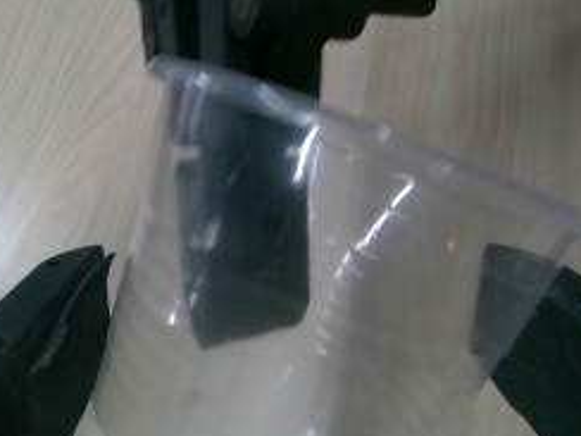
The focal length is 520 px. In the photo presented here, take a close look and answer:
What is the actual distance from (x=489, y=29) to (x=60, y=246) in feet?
0.69

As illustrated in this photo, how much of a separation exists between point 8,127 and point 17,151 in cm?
2.6

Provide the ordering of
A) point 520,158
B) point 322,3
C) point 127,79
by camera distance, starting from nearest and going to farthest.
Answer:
point 322,3, point 520,158, point 127,79

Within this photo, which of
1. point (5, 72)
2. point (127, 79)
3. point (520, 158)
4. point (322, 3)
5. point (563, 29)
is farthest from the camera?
point (5, 72)

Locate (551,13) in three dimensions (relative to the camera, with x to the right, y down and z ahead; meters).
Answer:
(0.106, -0.084, 0.227)

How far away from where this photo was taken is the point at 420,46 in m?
0.24

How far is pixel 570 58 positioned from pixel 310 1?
167 mm

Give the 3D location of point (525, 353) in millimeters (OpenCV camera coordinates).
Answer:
(39, 23, 90)

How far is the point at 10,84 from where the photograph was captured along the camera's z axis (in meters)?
0.32

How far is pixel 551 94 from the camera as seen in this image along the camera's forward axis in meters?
0.20

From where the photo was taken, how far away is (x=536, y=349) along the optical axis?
0.09m

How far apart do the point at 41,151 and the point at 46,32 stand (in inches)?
4.55

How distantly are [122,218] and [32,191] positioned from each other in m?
0.06

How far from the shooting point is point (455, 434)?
14.8 cm

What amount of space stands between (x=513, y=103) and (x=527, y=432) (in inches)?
4.74

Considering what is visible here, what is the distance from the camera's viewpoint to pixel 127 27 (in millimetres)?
311

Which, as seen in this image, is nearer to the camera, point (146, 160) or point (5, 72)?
point (146, 160)

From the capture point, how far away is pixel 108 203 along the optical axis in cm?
23.5

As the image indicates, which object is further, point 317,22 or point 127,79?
point 127,79

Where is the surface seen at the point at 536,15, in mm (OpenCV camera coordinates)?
(101, -83, 228)

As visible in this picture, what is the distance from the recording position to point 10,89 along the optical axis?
1.024 ft

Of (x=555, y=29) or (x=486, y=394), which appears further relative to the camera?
(x=555, y=29)

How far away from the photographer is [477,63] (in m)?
0.22
